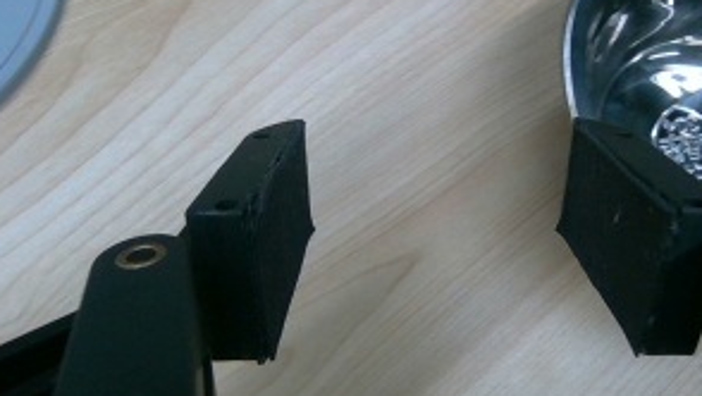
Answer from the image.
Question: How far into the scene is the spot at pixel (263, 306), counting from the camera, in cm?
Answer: 8.5 centimeters

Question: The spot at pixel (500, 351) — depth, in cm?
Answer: 16.3 centimeters

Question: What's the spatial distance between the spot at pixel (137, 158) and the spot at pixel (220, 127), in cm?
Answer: 2.9 centimeters

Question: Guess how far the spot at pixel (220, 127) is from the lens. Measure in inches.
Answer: 7.3 inches

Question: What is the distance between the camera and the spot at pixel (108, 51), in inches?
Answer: 7.6 inches

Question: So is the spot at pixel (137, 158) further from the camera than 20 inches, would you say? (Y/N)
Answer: N

